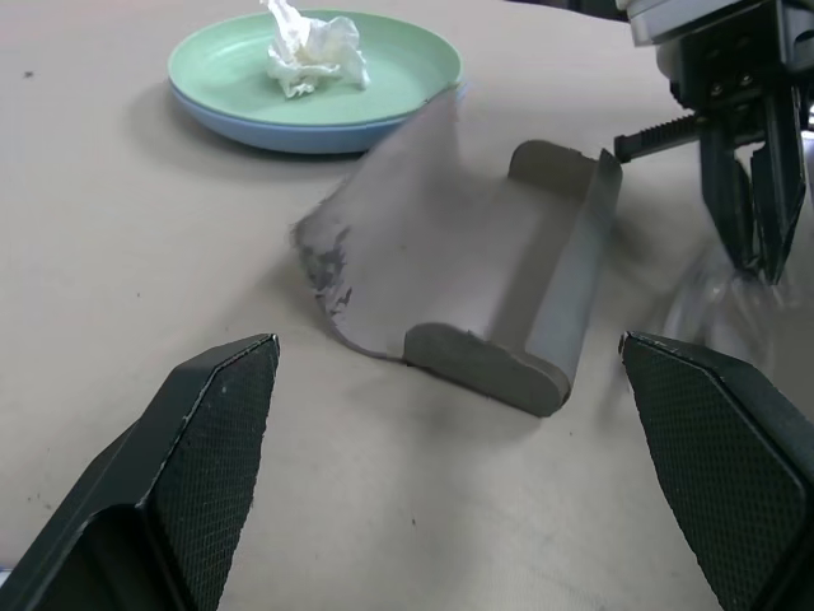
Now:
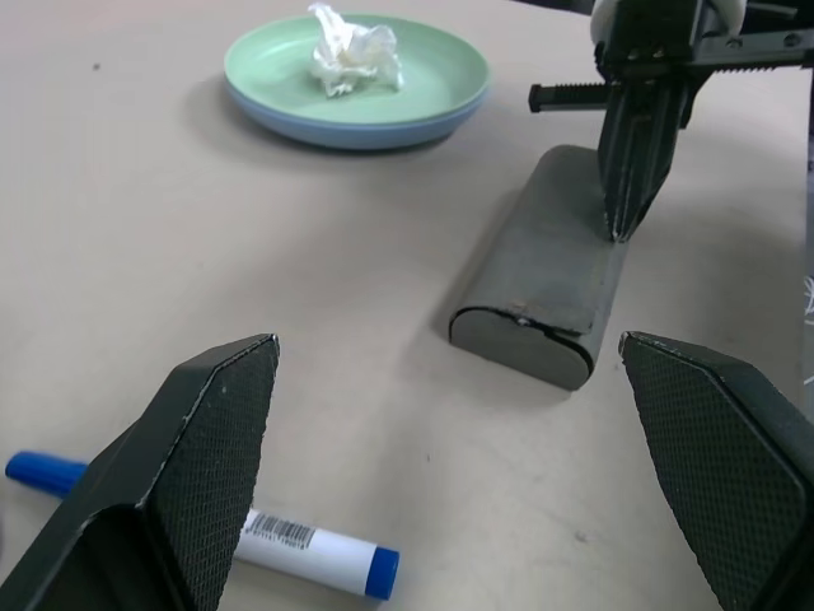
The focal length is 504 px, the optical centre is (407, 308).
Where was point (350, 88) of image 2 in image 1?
[311, 88]
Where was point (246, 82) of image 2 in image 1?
[194, 85]
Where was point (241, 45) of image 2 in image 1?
[188, 45]
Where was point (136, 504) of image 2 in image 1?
on the gripper
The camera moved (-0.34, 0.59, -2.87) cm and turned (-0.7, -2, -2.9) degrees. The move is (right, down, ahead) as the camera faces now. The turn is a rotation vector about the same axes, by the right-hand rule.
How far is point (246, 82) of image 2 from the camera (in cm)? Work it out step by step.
Match in image 1: (194, 85)
Lens distortion: small
Corrected for the turn = (194, 85) rotated by (0.7, 2, 2.9) degrees = (225, 71)
Disparity in x = 225 - 246 = -21 px
Pixels from centre = 225 - 407 = -182 px
Depth = (focal length · move right - pixels from centre · move ahead) / disparity = (504 · (-0.34) - (-182) · (-2.87)) / (-21) = (-171.36 - 522.34) / (-21) = -693.7 / (-21) = 33.0 cm
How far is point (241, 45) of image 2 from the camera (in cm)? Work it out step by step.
Match in image 1: (188, 45)
Lens distortion: small
Corrected for the turn = (188, 45) rotated by (0.7, 2, 2.9) degrees = (221, 31)
Disparity in x = 221 - 241 = -20 px
Pixels from centre = 221 - 407 = -186 px
Depth = (focal length · move right - pixels from centre · move ahead) / disparity = (504 · (-0.34) - (-186) · (-2.87)) / (-20) = (-171.36 - 533.82) / (-20) = -705.18 / (-20) = 35.3 cm
